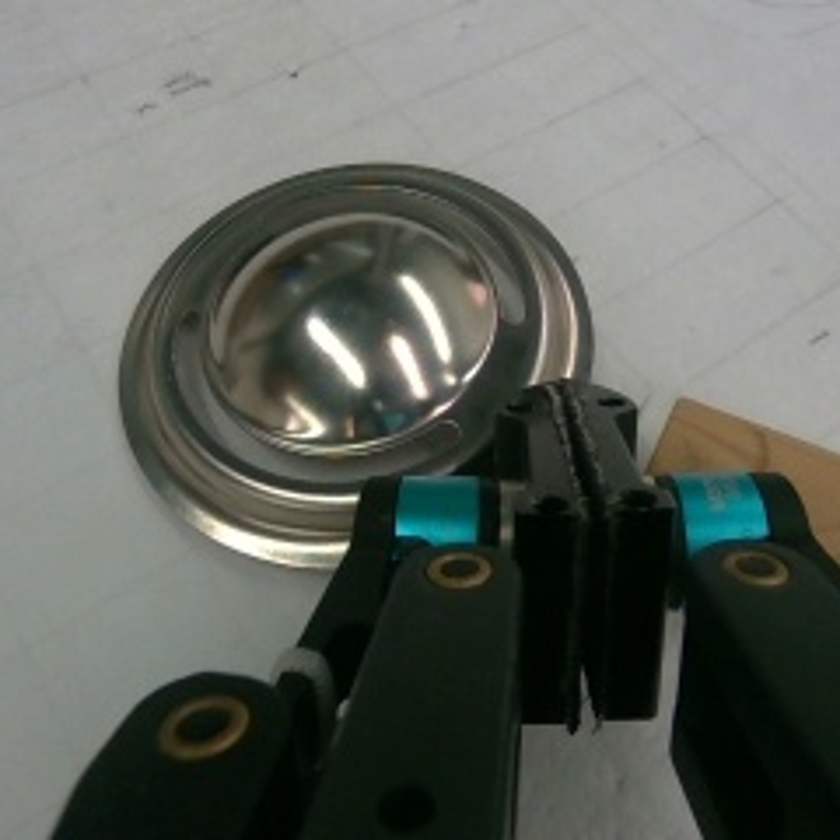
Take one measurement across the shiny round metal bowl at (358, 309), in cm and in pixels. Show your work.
Real size ≈ 7.5 cm
Edges: (155, 481), (517, 206)
Size in pixels = √((517 − 155)² + (481 − 206)²) = 455 px
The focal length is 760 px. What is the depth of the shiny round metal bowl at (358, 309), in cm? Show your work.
Distance = focal length × real size ÷ size in pixels = 760 × 7.5 ÷ 455 = 12.5 cm
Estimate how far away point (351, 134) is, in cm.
14.4
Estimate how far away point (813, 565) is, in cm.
6.6
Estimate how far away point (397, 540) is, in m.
0.07
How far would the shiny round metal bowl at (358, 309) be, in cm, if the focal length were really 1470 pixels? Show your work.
Distance = focal length × real size ÷ size in pixels = 1470 × 7.5 ÷ 455 = 24.2 cm
